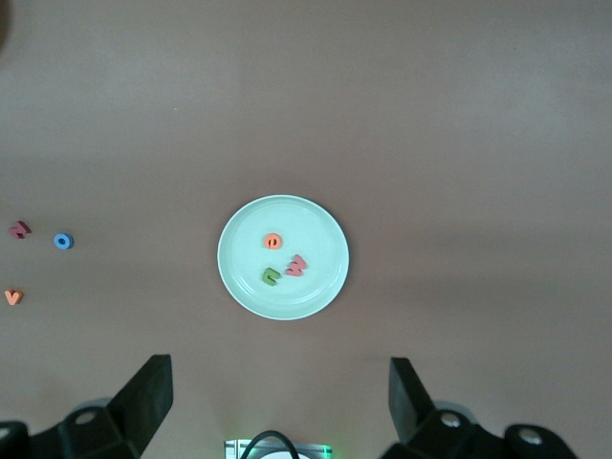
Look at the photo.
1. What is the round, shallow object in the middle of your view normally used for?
Serving or holding food
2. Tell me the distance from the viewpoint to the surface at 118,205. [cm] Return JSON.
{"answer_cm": 56.8}
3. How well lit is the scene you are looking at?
Dim, with soft, even light
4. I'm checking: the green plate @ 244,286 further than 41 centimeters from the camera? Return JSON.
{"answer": true}
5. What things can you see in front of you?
I can see a pale turquoise plate, several small colourful letter-shaped pieces, a plain greyish-brown surface, two dark gripper parts and a black cable.
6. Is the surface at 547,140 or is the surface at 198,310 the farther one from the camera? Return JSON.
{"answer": "surface at 198,310"}
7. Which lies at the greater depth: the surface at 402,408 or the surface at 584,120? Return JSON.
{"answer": "surface at 584,120"}
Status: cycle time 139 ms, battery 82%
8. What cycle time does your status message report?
The reported cycle time is 139 ms.
